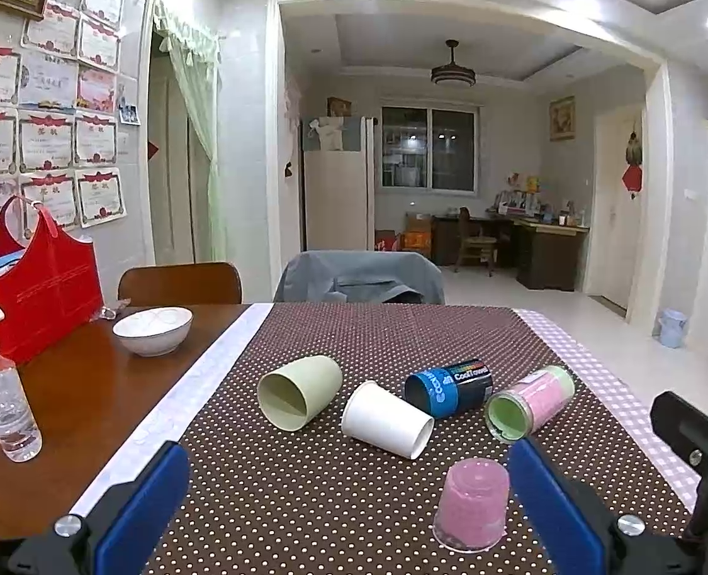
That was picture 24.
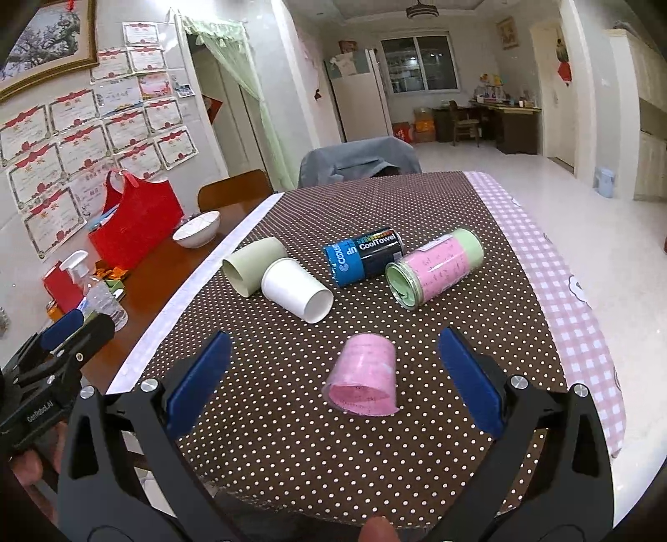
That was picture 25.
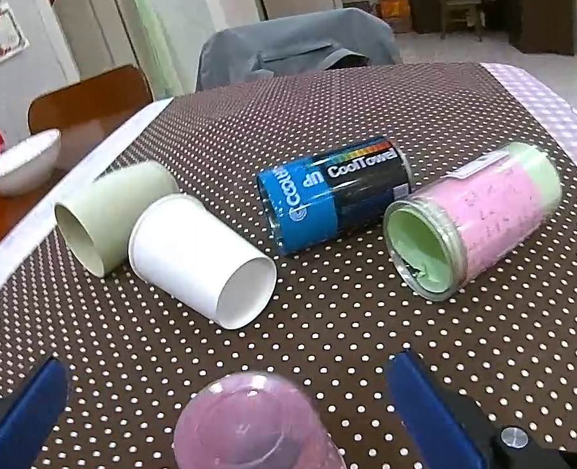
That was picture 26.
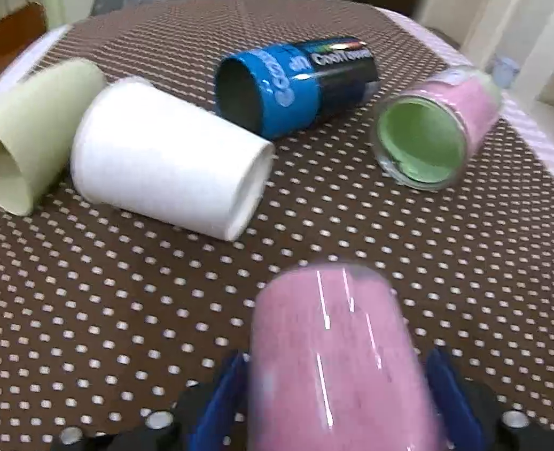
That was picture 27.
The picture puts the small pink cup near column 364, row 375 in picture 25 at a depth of twenty centimetres.
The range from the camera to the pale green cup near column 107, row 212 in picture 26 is thirty centimetres.
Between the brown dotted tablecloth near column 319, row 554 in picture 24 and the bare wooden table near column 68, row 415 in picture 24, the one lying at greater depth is the bare wooden table.
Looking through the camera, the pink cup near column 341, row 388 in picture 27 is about eight centimetres away.
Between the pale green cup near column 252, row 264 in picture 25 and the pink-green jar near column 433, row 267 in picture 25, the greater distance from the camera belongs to the pale green cup.
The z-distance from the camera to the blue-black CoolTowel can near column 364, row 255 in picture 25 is thirty-six centimetres.
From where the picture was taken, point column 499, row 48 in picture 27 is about two hundred twenty-one centimetres away.
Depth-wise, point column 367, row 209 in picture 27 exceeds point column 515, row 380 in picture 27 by six centimetres.
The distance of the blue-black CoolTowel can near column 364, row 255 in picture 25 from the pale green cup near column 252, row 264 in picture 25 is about eighteen centimetres.
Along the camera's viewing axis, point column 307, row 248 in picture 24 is four hundred fourteen centimetres out.
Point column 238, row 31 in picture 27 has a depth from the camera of thirty-five centimetres.
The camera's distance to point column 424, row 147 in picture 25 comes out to three hundred eighty centimetres.
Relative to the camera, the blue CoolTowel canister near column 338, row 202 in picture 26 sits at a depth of twenty-eight centimetres.
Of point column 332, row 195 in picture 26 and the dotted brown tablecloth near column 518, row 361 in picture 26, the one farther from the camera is point column 332, row 195 in picture 26.
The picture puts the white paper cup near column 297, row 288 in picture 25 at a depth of thirty-three centimetres.
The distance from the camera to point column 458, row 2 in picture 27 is two hundred sixty-nine centimetres.
